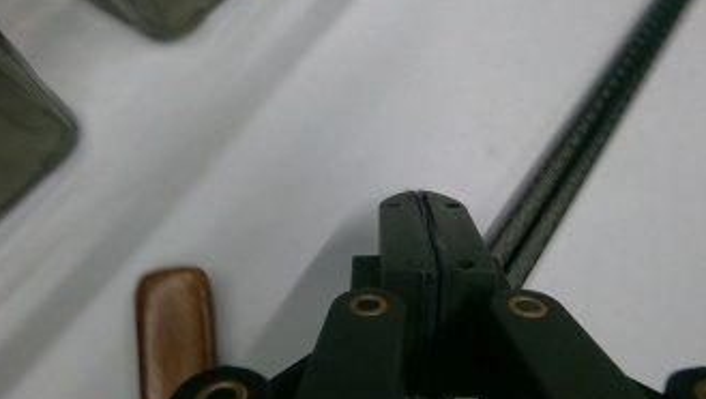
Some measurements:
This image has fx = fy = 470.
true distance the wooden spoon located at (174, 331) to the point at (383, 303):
5.6 cm.
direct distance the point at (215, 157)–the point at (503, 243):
7.8 cm.
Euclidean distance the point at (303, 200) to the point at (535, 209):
6.1 cm.
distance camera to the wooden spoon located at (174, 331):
10.2 cm.
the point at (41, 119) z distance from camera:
11.0 cm.
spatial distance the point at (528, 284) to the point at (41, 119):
12.2 cm.
